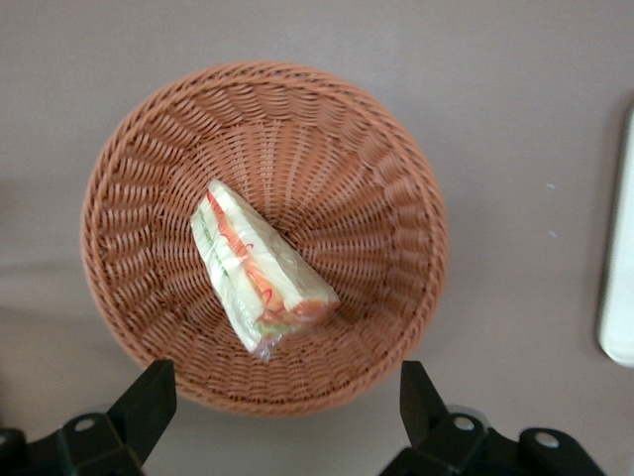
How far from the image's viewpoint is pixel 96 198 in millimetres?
295

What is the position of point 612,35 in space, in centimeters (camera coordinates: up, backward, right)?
(17.2, -31.8, 24.2)

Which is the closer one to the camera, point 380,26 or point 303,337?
point 380,26

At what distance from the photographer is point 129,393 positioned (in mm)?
121

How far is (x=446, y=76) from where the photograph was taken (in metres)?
0.325

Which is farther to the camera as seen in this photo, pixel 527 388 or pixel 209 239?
pixel 527 388

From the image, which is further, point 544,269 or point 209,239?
point 544,269

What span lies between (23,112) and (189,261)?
0.191m

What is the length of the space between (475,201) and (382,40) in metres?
0.163

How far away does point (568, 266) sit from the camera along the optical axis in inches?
14.47

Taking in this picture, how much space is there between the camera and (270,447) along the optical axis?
419 mm

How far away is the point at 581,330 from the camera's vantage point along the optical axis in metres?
0.384

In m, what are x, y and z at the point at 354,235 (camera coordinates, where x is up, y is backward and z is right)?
(0.007, -0.347, 0.031)

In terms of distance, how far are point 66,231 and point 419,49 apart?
0.357m

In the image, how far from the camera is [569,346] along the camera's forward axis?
0.388m

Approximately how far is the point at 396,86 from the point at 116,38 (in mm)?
238

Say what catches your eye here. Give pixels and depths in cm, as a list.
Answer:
- sandwich (260,268): 25.6 cm
- basket (367,198): 33.7 cm

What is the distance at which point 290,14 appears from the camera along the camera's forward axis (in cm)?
31.3
